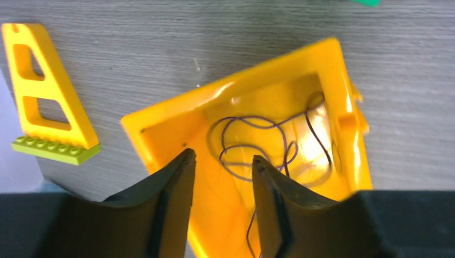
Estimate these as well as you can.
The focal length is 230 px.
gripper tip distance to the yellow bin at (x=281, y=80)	6.9 cm
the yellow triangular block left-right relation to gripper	left
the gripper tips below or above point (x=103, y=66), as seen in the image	below
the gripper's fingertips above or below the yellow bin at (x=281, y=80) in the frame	below
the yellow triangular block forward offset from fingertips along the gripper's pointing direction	11.9 cm
